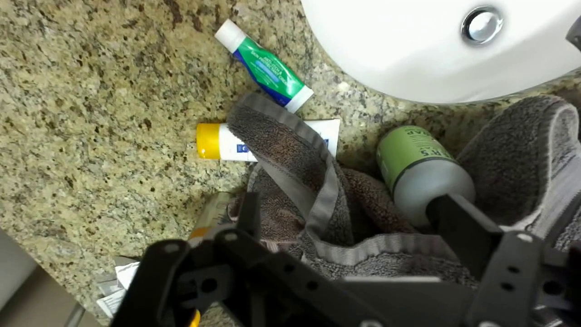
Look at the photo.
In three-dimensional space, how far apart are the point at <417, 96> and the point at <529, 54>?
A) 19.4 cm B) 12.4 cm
B)
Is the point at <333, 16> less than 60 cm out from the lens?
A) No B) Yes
B)
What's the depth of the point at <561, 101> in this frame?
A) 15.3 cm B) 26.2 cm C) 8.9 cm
B)
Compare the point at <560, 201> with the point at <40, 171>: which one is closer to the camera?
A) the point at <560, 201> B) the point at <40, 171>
A)
